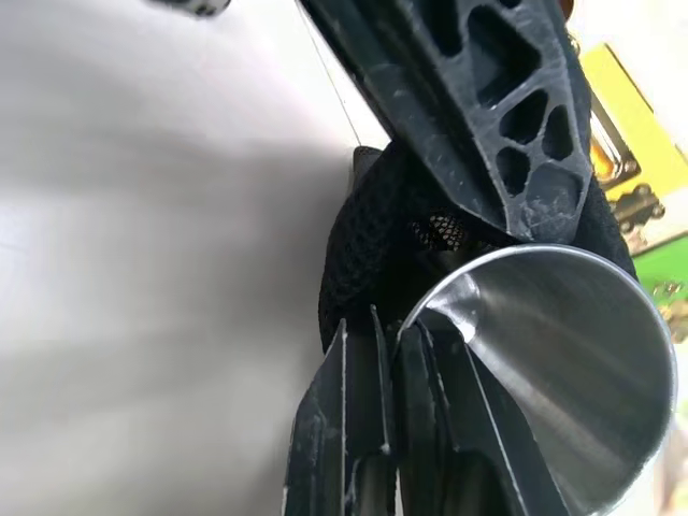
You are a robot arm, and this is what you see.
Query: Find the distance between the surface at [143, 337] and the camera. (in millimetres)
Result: It's roughly 103 mm from the lens.
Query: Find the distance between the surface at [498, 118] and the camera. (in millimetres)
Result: It's roughly 64 mm from the lens.
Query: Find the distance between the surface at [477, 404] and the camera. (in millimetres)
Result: It's roughly 63 mm from the lens.
